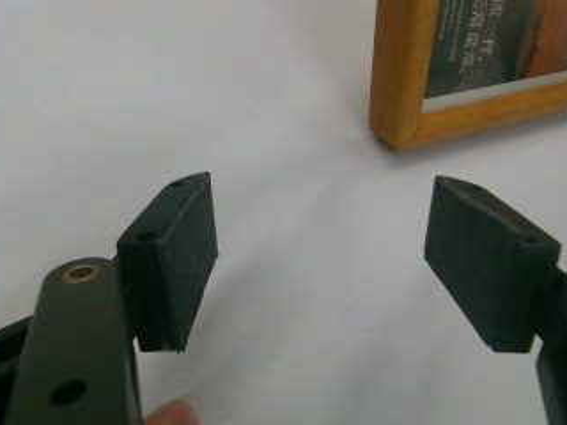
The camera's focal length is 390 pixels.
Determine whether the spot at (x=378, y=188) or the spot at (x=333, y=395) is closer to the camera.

spot at (x=333, y=395)

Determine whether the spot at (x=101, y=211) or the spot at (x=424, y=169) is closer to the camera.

spot at (x=101, y=211)

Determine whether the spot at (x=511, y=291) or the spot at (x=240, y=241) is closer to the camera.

spot at (x=511, y=291)

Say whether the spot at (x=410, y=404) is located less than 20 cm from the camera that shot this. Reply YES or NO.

YES

